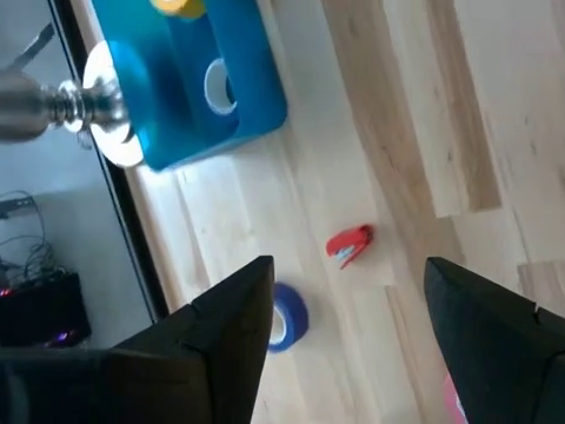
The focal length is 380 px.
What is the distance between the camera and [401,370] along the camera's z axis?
30.9 centimetres

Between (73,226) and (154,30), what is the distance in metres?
2.595

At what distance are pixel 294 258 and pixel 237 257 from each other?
0.075 m

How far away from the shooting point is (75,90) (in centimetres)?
37.1

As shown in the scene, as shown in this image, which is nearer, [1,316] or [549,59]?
[549,59]

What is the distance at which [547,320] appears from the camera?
0.063m

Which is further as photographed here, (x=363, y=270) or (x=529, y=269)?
(x=363, y=270)

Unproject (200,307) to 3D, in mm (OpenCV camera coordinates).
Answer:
(-16, 19, 76)

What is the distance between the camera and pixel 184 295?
0.473m

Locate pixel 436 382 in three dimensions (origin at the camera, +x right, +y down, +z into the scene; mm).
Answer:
(123, 136, 292)

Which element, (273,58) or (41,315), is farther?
(41,315)

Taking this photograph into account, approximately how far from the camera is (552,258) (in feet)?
0.734

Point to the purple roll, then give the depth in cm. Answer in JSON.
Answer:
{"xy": [287, 318], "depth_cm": 34.4}

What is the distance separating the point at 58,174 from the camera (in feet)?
8.547

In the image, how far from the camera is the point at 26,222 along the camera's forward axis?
3.061 m

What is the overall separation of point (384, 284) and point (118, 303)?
8.245 ft

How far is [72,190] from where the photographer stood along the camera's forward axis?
253.6 centimetres

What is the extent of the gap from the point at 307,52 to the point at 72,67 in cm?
33.4
